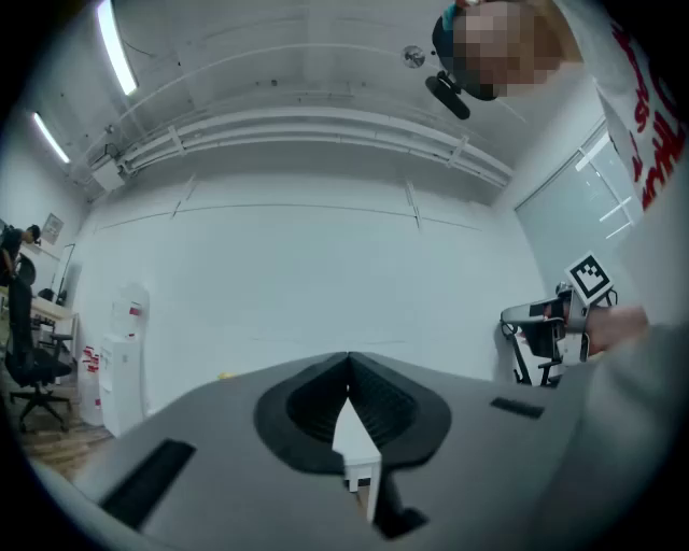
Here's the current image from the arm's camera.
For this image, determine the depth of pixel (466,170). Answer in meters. ~1.372 m
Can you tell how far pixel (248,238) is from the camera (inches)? ~43.9 in
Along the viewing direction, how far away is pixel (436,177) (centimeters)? ~176.4 cm
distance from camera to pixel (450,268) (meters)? ~1.251 m
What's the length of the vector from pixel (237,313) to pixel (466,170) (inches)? ~99.3 in
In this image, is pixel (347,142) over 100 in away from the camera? no
